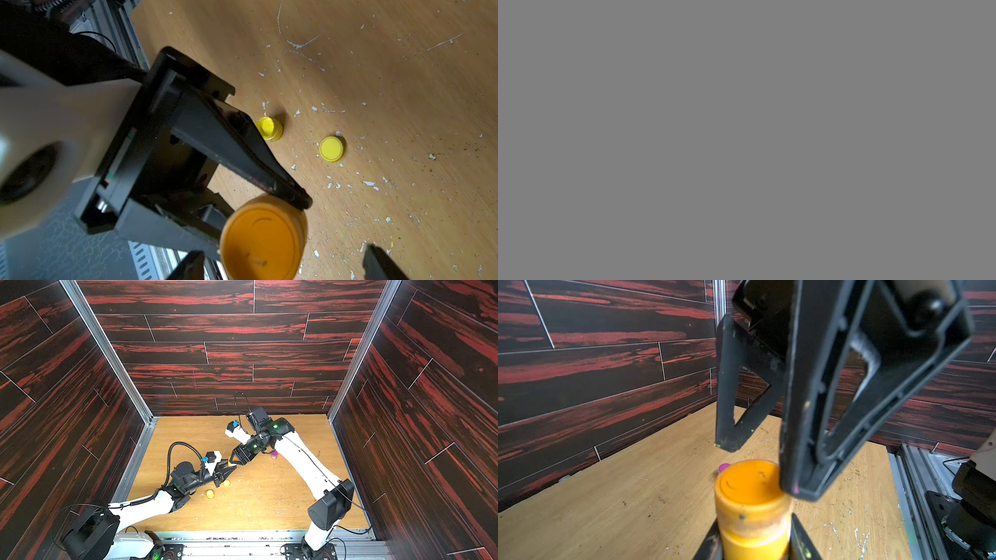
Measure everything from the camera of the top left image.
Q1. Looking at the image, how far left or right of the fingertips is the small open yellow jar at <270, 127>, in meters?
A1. Left by 0.014 metres.

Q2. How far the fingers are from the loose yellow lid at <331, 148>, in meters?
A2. 0.258 metres.

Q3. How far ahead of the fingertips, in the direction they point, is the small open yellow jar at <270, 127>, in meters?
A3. 0.256 metres.

